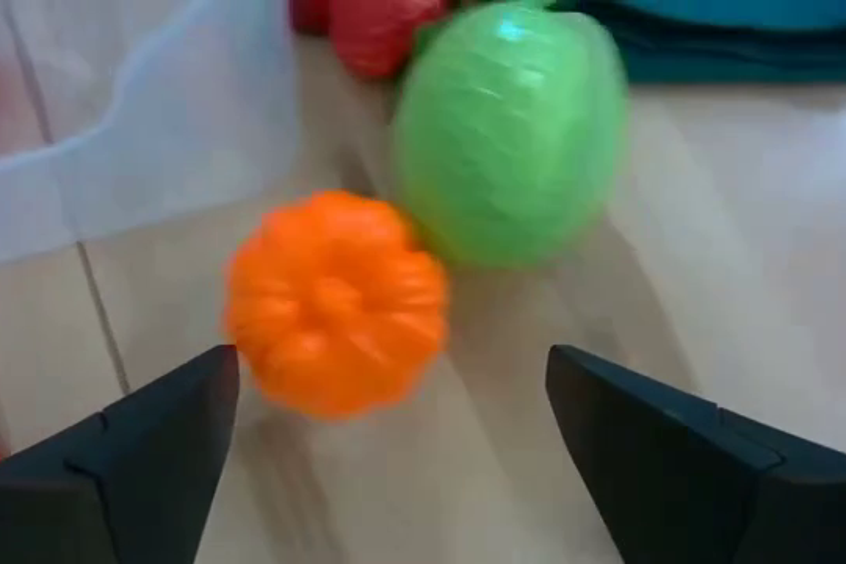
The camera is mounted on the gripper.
<question>Putting the round lime-green toy fruit at (513, 104) and the orange bumpy ball in a lunchbox without changing their sideways order in the image, on which side does the orange bumpy ball end up: left or right?</question>
<answer>left</answer>
<question>Suppose an object were set at the exact midpoint of the orange bumpy ball and the round lime-green toy fruit at (513, 104). Would it show up right of the orange bumpy ball in the image?</question>
<answer>yes</answer>
<question>Of two statements, 'the dark green rectangular cloth at (686, 39) is left of the centre' and 'the dark green rectangular cloth at (686, 39) is right of the centre', which is true, the first or the second?</question>
<answer>the second</answer>
<question>Sweeping your gaze down the frame from its upper edge, which would you notice first, the orange bumpy ball or the round lime-green toy fruit at (513, 104)?</question>
<answer>the round lime-green toy fruit</answer>
